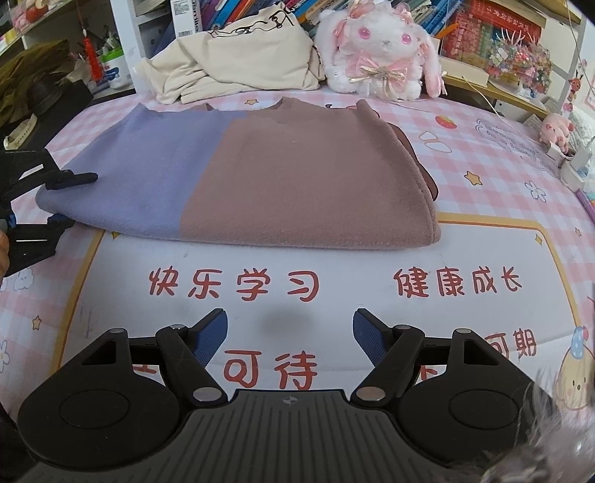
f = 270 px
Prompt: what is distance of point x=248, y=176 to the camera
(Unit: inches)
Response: 9.3 inches from the camera.

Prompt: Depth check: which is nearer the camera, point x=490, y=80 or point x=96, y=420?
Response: Closer: point x=96, y=420

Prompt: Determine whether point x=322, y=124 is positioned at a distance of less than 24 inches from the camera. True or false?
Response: True

